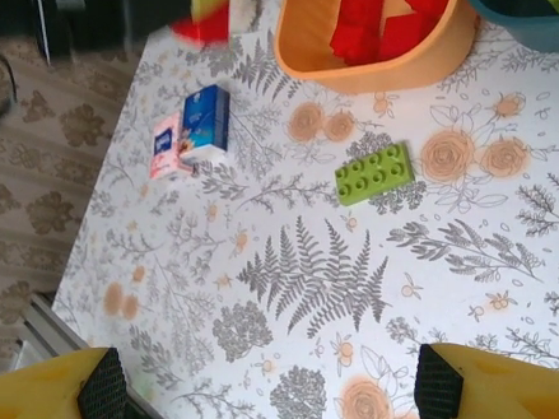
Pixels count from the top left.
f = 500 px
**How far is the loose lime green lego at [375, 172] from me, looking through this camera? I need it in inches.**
Somewhere near 15.5 in.

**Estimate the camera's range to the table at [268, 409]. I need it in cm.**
It's roughly 42.4 cm from the lens.

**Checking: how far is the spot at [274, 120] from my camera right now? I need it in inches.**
Looks like 19.7 in.

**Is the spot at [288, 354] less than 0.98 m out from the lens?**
Yes

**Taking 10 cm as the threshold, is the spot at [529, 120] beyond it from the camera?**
Yes

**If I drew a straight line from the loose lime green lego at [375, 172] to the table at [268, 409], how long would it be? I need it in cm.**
Close to 21.5 cm.

